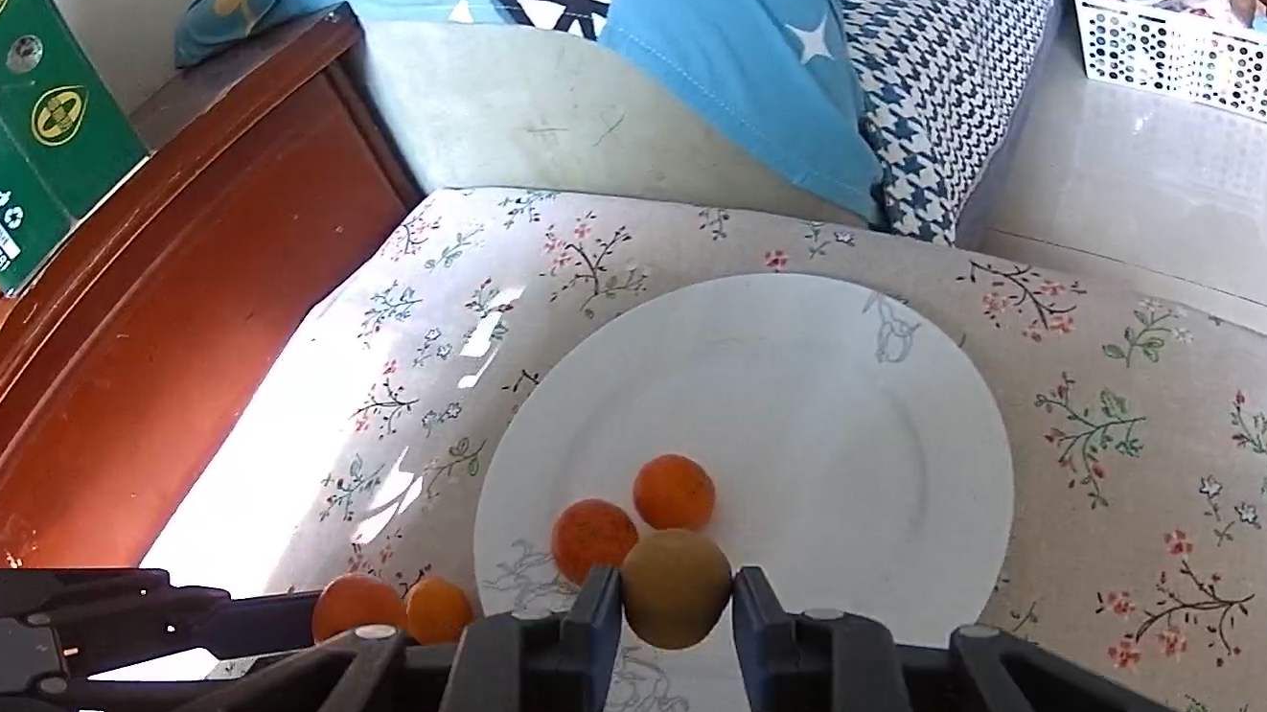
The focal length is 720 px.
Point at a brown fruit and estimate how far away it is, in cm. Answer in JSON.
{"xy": [674, 573], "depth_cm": 13.6}
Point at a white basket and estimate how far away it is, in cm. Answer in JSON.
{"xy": [1132, 45], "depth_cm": 81.2}
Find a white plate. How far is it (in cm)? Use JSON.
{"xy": [850, 439], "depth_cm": 26.4}
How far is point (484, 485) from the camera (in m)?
0.29
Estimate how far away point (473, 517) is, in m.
0.30
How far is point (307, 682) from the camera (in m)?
0.07
